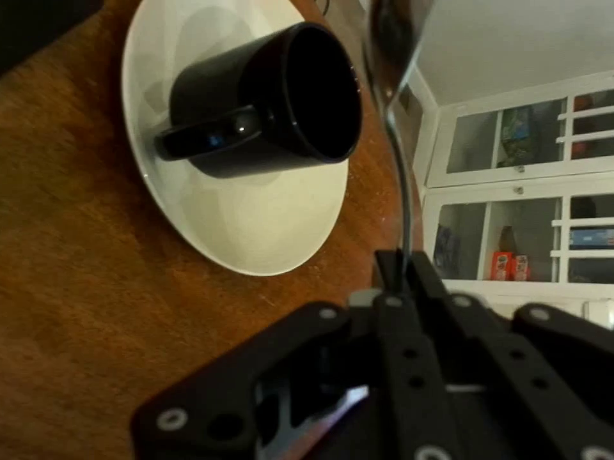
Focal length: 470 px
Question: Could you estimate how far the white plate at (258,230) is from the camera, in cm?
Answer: Roughly 35.5 centimetres.

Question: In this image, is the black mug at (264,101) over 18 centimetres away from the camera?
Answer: yes

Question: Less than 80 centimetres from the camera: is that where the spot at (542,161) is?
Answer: no

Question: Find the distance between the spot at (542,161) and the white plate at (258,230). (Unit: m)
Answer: I get 1.992 metres.

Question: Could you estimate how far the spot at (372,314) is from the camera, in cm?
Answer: Close to 12.5 centimetres.

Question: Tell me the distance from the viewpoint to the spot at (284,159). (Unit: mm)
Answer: The depth is 278 millimetres.

